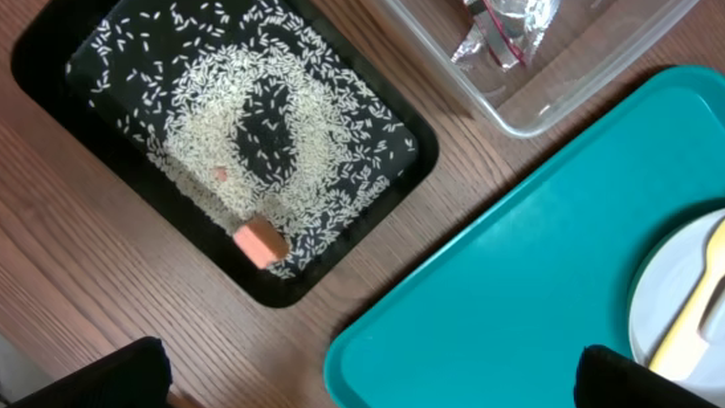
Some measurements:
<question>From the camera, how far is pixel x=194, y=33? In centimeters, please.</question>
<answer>33.5 cm.</answer>
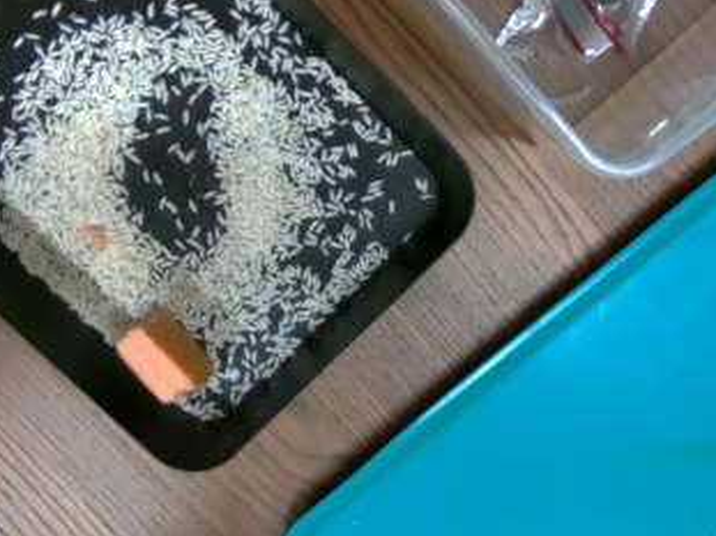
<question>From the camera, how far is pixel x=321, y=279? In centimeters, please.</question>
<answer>35.6 cm.</answer>
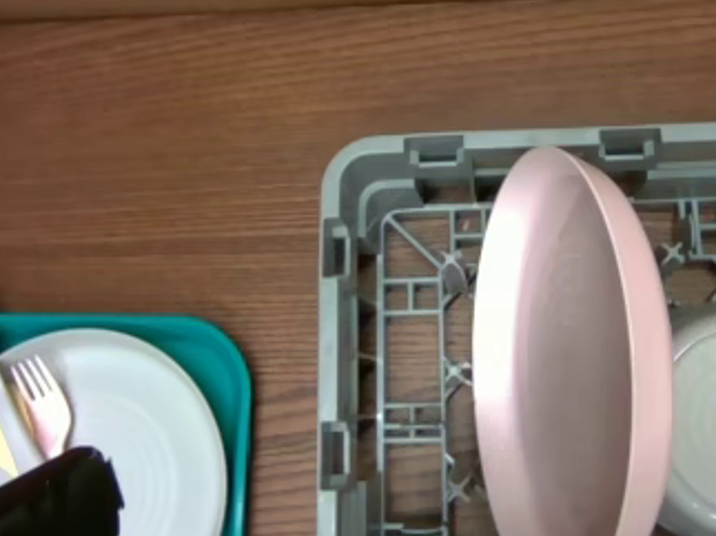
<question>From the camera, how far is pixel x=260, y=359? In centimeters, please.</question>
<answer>44.9 cm.</answer>
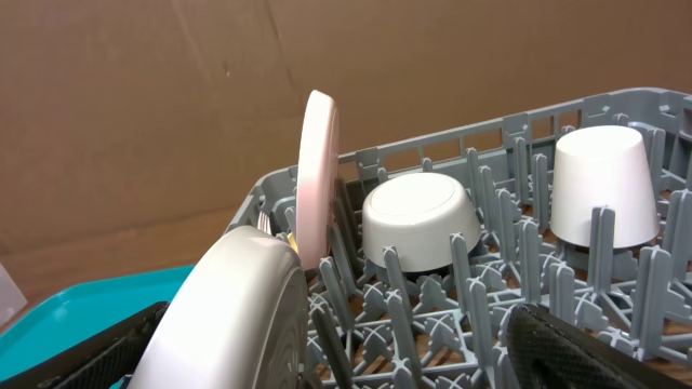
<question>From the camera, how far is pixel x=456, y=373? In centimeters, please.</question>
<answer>25.4 cm.</answer>
